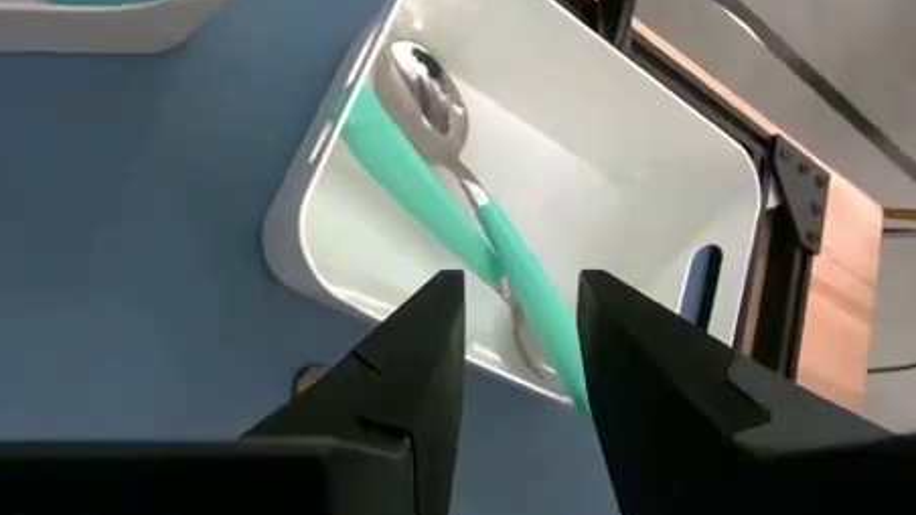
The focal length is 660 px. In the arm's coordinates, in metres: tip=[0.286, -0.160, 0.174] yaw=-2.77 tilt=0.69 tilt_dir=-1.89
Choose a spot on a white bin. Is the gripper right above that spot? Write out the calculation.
White bin: at (531, 155)
Where the gripper would land: (335, 301)
Gap right in the picture ≈ 0.116 m
Gap up in the picture ≈ 0.073 m
Picture right, in the arm's axes = (cos(yaw), sin(yaw)) = (cos(-2.77), sin(-2.77)) = (-0.932, -0.363)
Picture up, in the arm's axes = (-sin(yaw), cos(yaw)) = (0.363, -0.932)
Move = gap right × picture right + gap up × picture up = 0.116 × (-0.932, -0.363) + 0.073 × (0.363, -0.932) = (-0.082, -0.110) m
Goal = tip + move = (0.286, -0.160) + (-0.082, -0.110) = (0.204, -0.270) m
Length of the move = √((-0.082)² + (-0.110)²) = 0.137 m
Lined up (within 0.02 m)? 0.137 ≥ 0.02, so no
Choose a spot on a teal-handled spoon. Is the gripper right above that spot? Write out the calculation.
Teal-handled spoon: at (521, 268)
Where the gripper would land: (335, 301)
Gap right in the picture ≈ 0.087 m
Gap up in the picture ≈ 0.013 m
Picture right, in the arm's axes = (cos(yaw), sin(yaw)) = (cos(-2.77), sin(-2.77)) = (-0.932, -0.363)
Picture up, in the arm's axes = (-sin(yaw), cos(yaw)) = (0.363, -0.932)
Move = gap right × picture right + gap up × picture up = 0.087 × (-0.932, -0.363) + 0.013 × (0.363, -0.932) = (-0.076, -0.044) m
Goal = tip + move = (0.286, -0.160) + (-0.076, -0.044) = (0.210, -0.204) m
Length of the move = √((-0.076)² + (-0.044)²) = 0.088 m
Lined up (within 0.02 m)? 0.088 ≥ 0.02, so no
